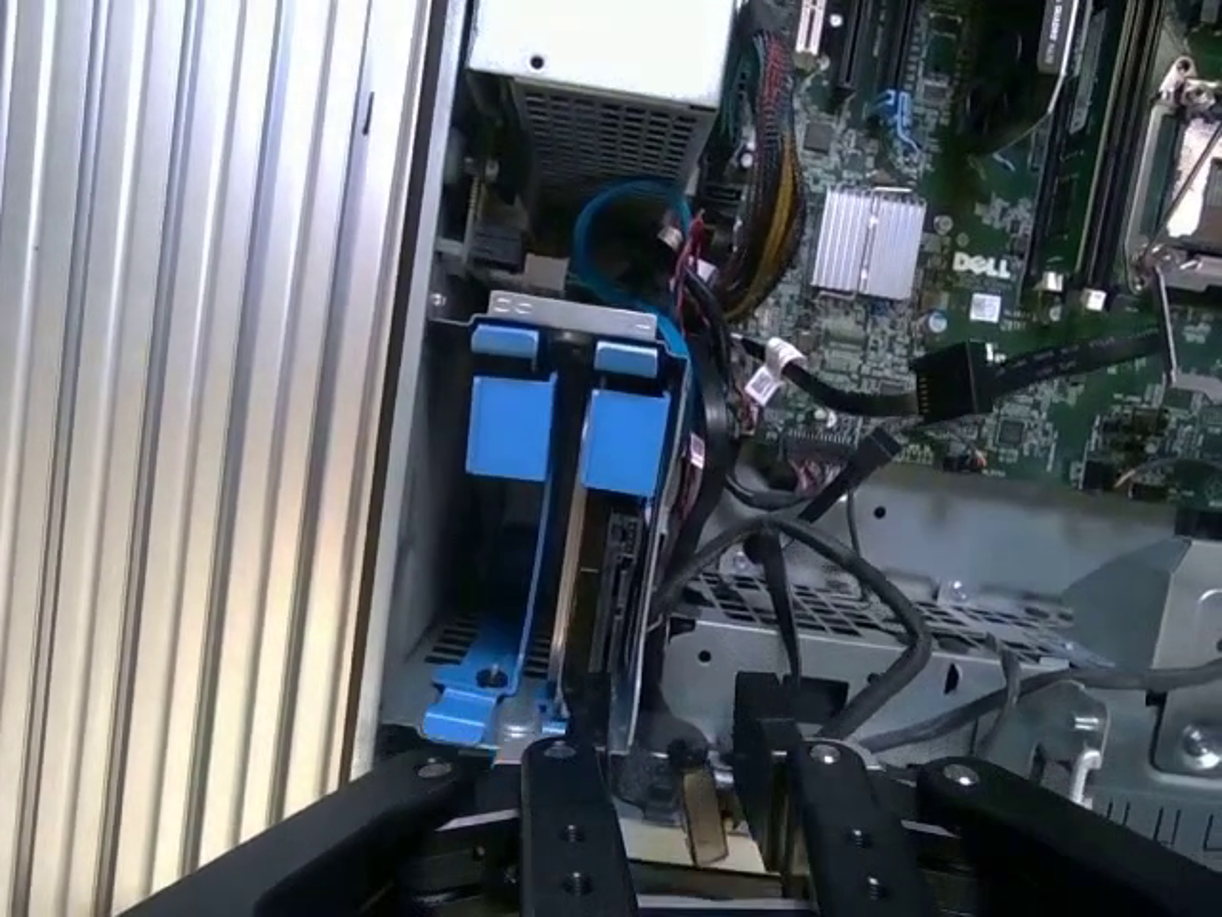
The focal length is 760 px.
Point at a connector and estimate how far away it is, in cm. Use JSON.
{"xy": [951, 373], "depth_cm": 14.3}
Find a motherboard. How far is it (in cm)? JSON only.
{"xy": [1083, 430], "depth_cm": 34.1}
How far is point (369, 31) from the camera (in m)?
0.339
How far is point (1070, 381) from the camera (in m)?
0.338
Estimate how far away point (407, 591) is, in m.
0.229
